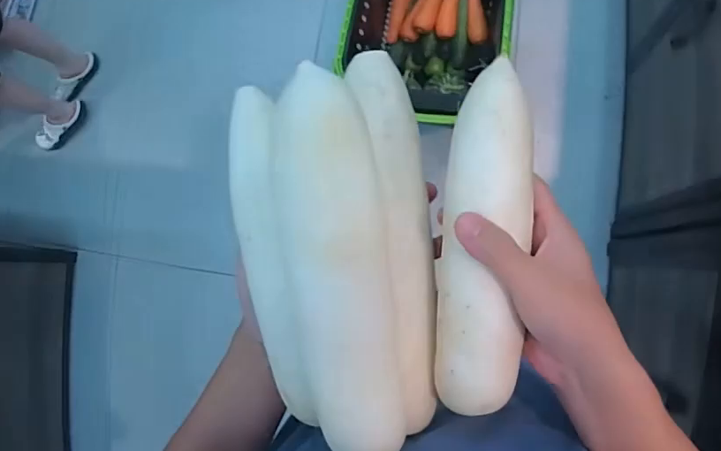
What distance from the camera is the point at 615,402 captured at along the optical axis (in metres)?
0.31

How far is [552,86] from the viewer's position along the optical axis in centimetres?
151.7

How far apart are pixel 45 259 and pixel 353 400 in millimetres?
1731

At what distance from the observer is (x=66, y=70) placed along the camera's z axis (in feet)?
5.85

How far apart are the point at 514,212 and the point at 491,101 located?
0.07 m

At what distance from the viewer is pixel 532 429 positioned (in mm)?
376

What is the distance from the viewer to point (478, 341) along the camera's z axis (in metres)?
0.33

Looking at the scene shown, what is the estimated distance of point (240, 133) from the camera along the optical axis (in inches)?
14.36

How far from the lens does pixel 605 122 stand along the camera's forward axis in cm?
142.9

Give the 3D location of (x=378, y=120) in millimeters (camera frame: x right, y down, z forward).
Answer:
(12, -72, 373)

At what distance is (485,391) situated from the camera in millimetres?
333

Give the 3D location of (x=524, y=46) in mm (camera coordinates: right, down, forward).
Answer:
(495, -553, 1555)

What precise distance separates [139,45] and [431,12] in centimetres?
106.9

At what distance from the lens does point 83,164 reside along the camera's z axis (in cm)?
179.6

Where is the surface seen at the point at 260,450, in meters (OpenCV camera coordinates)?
(-0.085, 0.183, 0.417)
